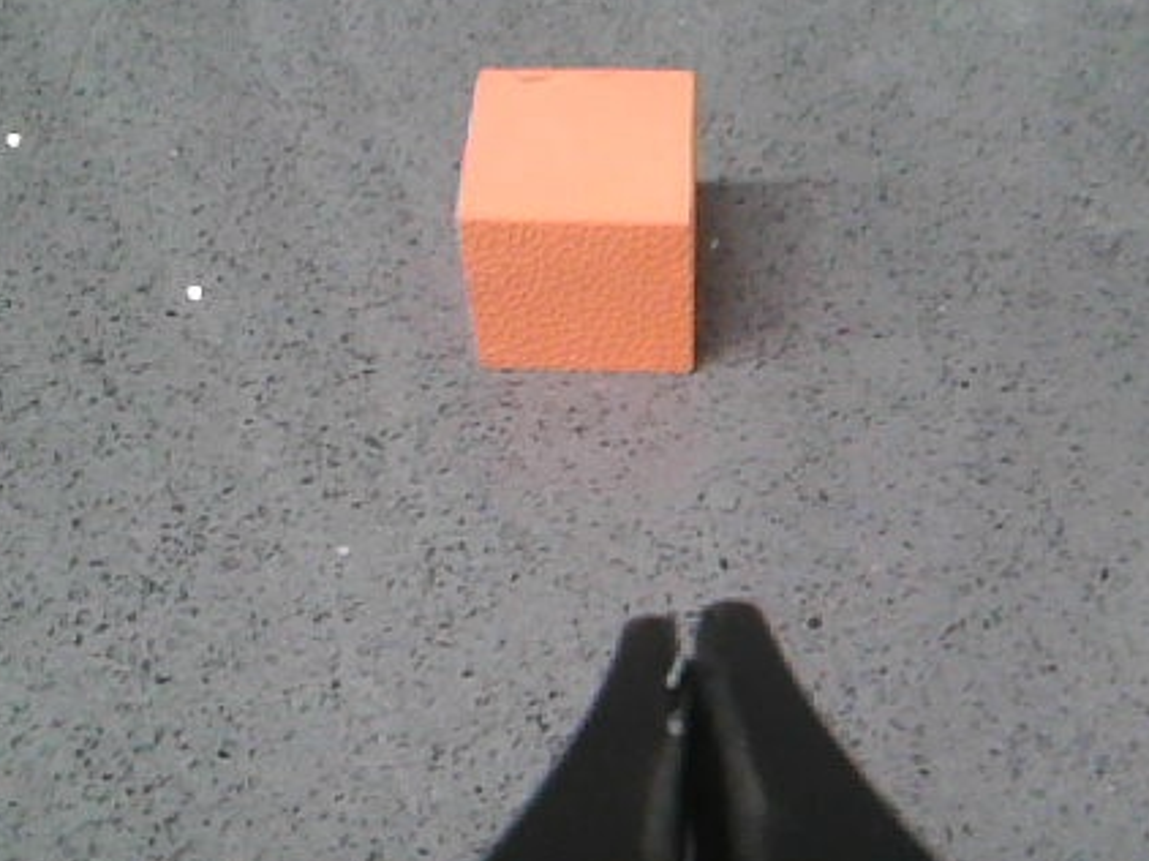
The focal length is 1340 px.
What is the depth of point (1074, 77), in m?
0.46
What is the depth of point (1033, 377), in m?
0.37
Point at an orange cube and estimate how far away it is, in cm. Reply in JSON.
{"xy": [578, 167], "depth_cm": 34.1}
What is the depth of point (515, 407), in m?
0.36
